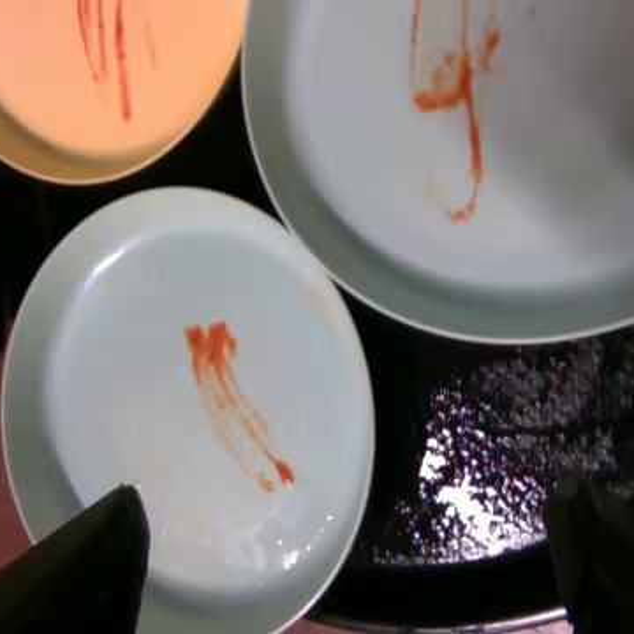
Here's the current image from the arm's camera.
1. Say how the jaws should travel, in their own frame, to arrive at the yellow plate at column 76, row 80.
Left: 11.8 centimetres, up: 6.1 centimetres, forward: 20.7 centimetres.
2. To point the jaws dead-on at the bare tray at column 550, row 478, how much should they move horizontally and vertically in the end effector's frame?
Right: 7.1 centimetres, down: 5.6 centimetres.
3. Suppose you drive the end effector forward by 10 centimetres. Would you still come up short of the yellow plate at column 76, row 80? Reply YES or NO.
YES.
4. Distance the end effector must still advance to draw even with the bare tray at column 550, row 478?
7.8 centimetres.
